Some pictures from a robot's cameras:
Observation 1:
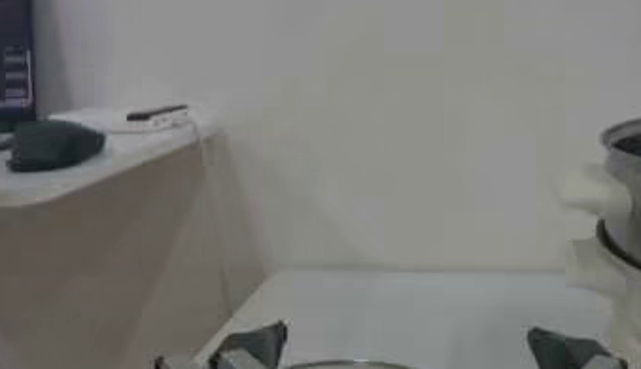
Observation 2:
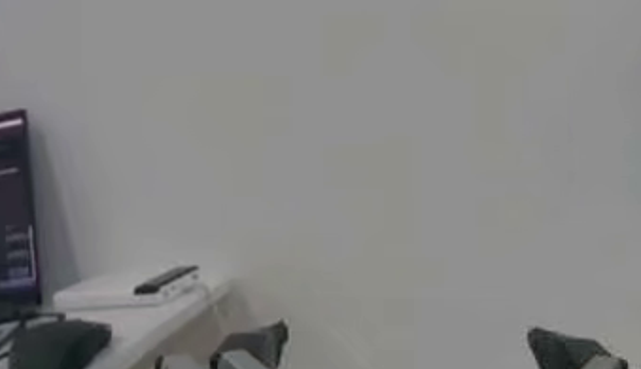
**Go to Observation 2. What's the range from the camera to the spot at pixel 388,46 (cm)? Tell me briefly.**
Looks like 70.3 centimetres.

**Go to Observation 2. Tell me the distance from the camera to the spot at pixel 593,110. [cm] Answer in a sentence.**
The depth is 63.6 centimetres.

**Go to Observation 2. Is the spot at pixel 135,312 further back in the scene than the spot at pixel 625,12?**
yes

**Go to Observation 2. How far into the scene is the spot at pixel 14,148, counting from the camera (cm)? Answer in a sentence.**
I'd estimate 85.6 centimetres.

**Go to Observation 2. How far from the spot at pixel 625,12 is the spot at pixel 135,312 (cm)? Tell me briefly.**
Roughly 61.5 centimetres in a straight line.

